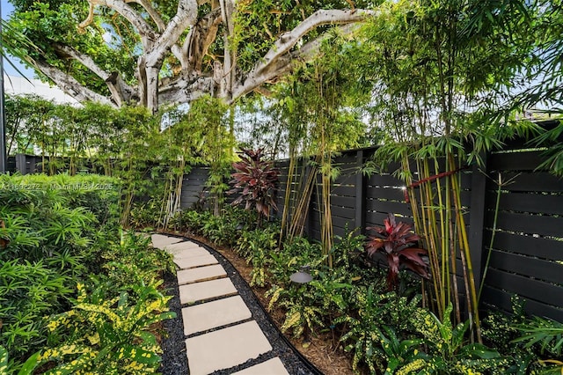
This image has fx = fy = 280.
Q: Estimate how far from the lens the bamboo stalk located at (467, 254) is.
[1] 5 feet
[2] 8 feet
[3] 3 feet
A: [2]
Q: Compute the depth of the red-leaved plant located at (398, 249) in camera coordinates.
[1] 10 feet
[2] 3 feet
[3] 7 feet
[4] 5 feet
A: [1]
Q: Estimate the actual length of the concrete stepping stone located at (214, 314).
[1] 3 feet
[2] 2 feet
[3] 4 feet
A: [1]
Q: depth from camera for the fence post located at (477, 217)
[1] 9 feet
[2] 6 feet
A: [1]
